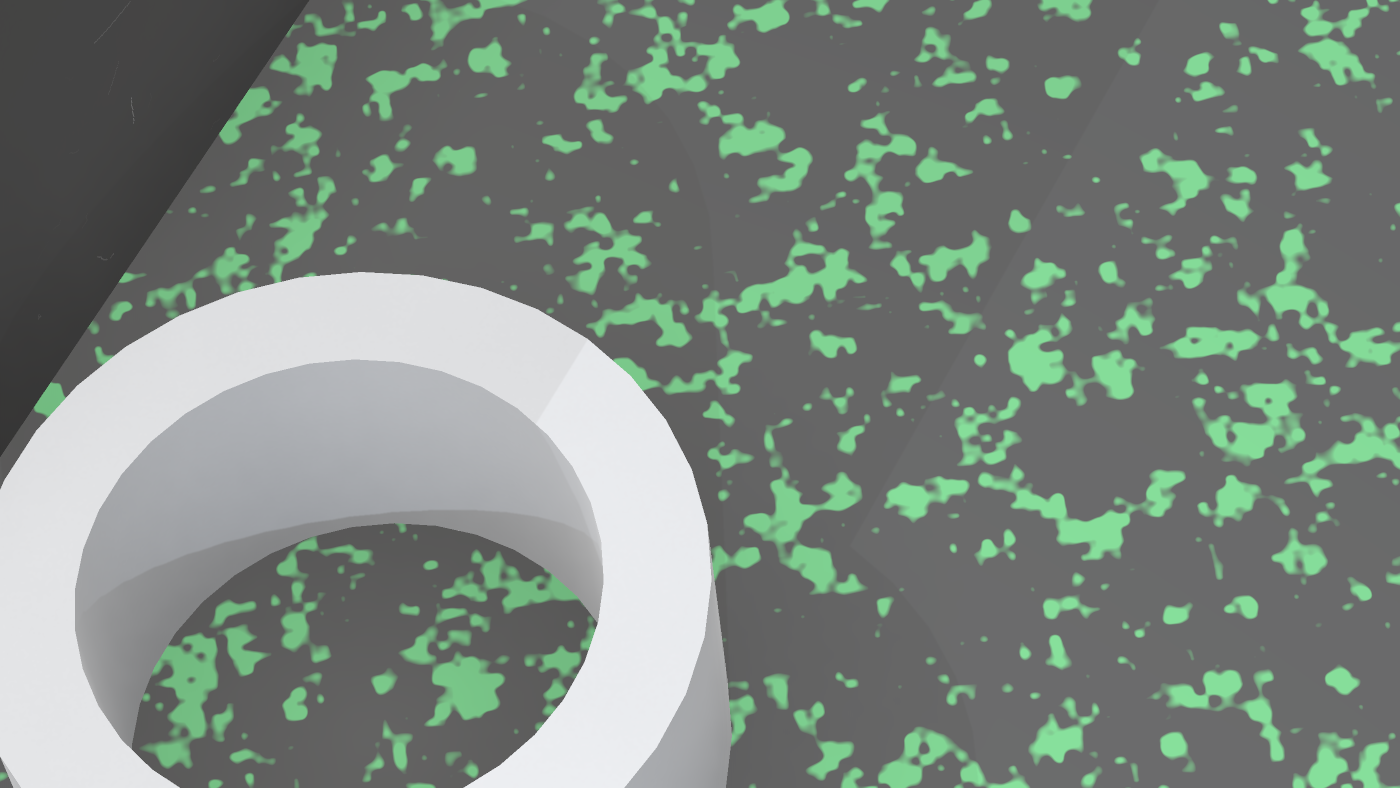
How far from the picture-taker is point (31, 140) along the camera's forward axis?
70.0 centimetres

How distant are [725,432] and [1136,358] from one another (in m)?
0.07

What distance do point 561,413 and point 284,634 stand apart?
6.8 centimetres

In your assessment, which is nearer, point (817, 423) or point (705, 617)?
point (705, 617)

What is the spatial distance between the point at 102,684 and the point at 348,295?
0.222 ft

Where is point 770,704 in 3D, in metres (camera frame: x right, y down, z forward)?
(0.011, 0.047, 0.698)

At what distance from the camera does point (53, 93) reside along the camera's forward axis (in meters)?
0.70

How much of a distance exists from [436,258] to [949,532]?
98mm

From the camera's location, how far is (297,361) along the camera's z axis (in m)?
0.68

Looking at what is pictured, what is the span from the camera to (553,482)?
2.239 feet

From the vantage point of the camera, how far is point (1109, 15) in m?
0.76

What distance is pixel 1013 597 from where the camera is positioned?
705mm

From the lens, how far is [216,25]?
2.443ft

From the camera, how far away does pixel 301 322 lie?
683mm

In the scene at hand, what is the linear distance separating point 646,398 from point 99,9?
0.11 meters

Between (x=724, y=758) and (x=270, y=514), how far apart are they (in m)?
0.08

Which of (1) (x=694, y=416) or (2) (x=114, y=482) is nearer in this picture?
(2) (x=114, y=482)

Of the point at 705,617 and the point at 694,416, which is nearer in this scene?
the point at 705,617

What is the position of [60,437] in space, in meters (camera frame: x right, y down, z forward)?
(-0.093, 0.006, 0.675)

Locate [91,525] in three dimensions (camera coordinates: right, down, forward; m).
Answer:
(-0.088, 0.019, 0.667)

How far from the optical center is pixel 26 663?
2.151ft
